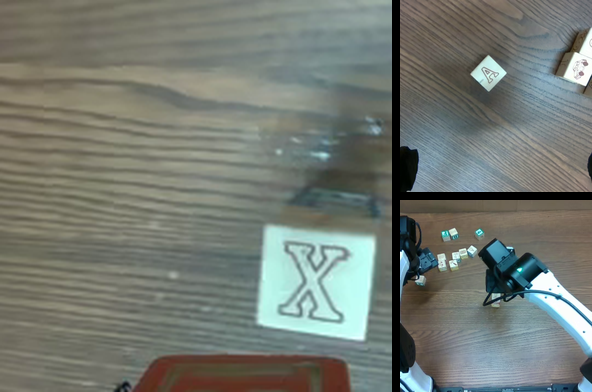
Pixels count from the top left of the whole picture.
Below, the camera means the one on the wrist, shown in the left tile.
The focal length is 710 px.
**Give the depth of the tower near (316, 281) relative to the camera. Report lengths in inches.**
7.5

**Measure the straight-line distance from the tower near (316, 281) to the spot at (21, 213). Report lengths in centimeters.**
16.4

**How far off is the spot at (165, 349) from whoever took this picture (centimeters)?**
30.1

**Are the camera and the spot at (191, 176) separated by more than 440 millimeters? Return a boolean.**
False

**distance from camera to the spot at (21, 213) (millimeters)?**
313

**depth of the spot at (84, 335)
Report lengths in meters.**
0.311

